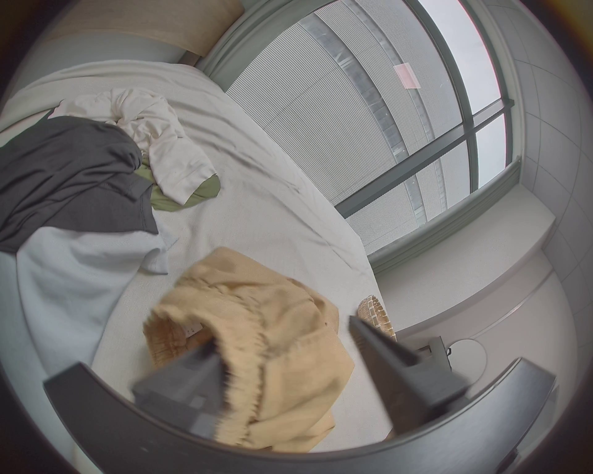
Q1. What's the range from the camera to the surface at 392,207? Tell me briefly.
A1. The surface at 392,207 sits 1397mm from the camera.

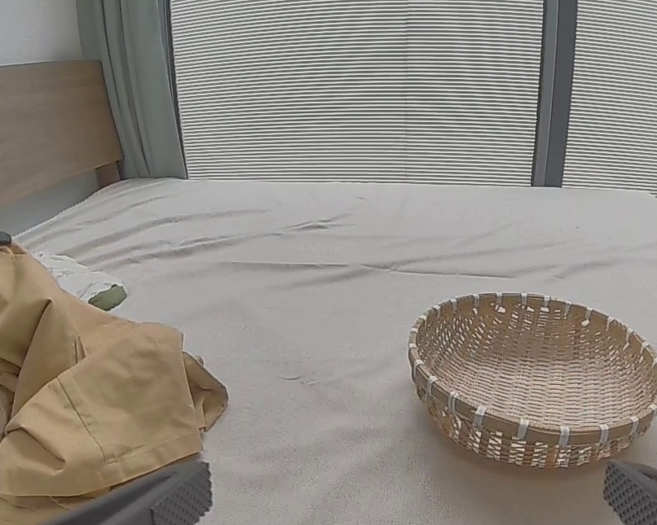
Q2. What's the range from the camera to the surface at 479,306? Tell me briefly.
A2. The surface at 479,306 sits 523mm from the camera.

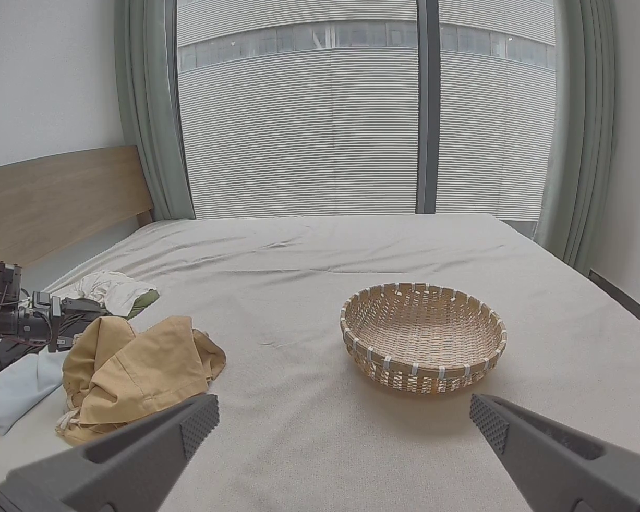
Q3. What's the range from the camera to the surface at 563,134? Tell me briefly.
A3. The surface at 563,134 sits 993mm from the camera.

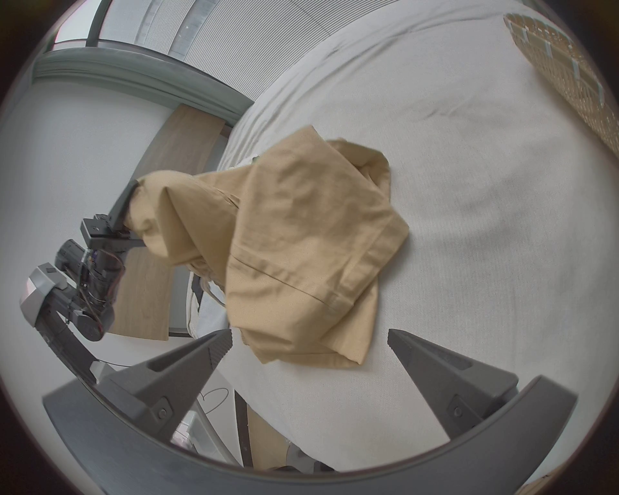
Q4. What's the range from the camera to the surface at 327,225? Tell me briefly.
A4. The surface at 327,225 sits 148mm from the camera.

